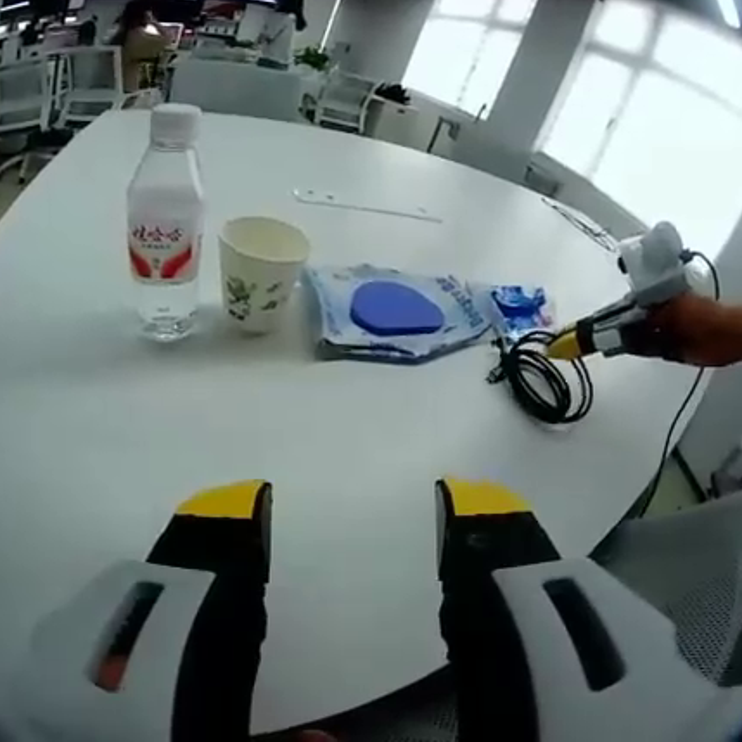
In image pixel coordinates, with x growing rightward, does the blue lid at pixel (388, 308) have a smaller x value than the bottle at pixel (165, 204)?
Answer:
no
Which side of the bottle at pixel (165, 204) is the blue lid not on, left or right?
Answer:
left
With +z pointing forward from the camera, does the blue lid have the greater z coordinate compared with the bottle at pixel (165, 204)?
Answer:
yes
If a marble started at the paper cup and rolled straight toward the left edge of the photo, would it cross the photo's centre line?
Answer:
no
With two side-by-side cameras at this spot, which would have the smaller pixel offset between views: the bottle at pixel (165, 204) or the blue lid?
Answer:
the blue lid
